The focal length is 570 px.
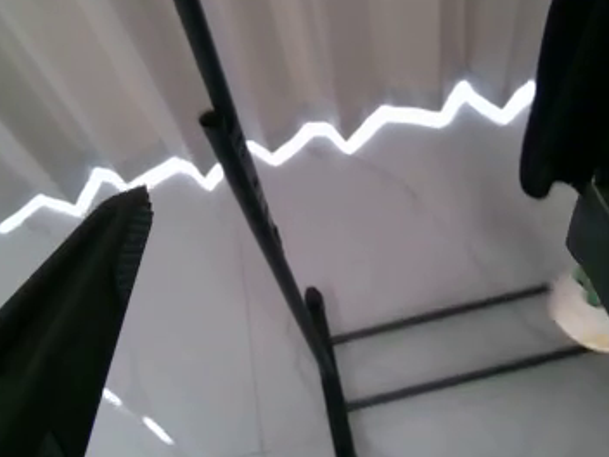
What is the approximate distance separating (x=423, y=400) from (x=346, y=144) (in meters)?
0.675

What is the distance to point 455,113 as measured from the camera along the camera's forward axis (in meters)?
1.476

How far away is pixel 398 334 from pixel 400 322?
0.088 feet

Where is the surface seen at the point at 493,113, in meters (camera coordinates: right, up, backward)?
(0.492, 0.302, -1.455)

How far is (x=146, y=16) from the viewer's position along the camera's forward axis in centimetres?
111.9

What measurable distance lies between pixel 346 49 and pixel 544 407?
0.871m

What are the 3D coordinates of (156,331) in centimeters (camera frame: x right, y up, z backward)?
(-33.5, -23.1, -128.5)

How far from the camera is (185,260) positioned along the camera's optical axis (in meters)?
1.372

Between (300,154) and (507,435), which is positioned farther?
(300,154)

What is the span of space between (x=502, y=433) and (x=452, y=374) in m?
0.142

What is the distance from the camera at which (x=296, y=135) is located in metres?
1.498

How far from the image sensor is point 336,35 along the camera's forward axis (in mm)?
1257

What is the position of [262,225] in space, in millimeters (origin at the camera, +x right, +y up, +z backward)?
(-54, 4, -709)

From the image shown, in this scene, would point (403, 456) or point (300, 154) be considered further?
point (300, 154)

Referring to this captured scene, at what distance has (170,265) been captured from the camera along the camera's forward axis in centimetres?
137.1

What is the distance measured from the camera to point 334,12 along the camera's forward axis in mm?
1198

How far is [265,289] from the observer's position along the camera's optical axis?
51.30 inches

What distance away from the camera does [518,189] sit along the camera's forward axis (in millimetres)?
1327

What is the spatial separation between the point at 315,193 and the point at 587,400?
0.748 metres

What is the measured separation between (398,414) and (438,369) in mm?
124
